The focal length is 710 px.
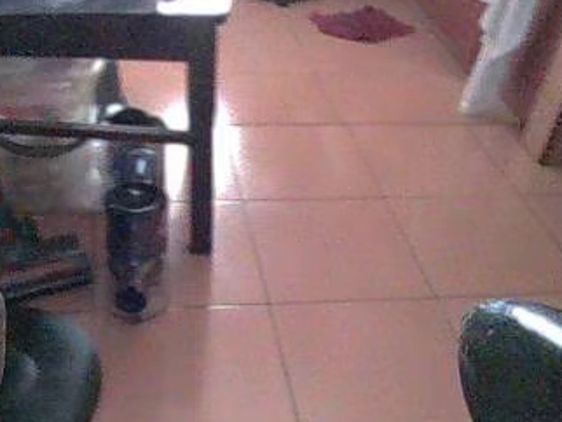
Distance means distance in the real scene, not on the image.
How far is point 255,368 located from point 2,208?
0.448 m

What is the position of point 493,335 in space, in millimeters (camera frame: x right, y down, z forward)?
(27, 16, 96)

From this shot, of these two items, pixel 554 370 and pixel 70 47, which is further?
pixel 70 47

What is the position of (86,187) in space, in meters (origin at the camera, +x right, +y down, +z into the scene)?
(-0.321, -0.039, 1.151)

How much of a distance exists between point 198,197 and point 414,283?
0.380 meters

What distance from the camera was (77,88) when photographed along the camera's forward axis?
1.067 m

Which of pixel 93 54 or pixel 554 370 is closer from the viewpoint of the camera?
pixel 554 370

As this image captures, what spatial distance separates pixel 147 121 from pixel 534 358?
114.7cm

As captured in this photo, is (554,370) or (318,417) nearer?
(554,370)

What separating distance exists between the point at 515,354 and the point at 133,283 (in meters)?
0.908

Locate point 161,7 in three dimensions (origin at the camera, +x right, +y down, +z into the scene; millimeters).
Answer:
(-155, -260, 924)

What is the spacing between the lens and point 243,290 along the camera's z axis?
1124mm

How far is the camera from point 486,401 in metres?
0.099

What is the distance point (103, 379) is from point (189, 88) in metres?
0.421

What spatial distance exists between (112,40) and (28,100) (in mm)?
186

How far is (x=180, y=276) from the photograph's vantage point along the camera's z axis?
1132mm

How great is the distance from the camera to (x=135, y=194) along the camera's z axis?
0.995 metres

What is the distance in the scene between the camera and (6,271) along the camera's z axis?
1.018 metres

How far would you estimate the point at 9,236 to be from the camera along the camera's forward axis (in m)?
1.055

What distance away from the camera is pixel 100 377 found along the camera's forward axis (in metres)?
0.939

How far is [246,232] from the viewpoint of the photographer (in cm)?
124.1
